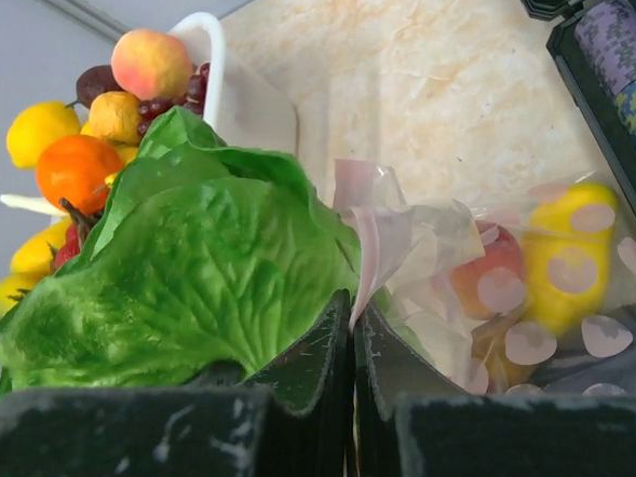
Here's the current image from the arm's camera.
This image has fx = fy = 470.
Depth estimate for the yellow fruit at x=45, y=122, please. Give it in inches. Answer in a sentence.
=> Looking through the camera, the yellow fruit at x=45, y=122 is about 20.5 in away.
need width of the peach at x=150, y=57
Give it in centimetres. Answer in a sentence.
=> In reality, the peach at x=150, y=57 is 8.2 cm wide.
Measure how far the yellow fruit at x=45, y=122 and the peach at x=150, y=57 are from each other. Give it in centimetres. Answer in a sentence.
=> As the crow flies, the yellow fruit at x=45, y=122 to the peach at x=150, y=57 is 15.4 cm.
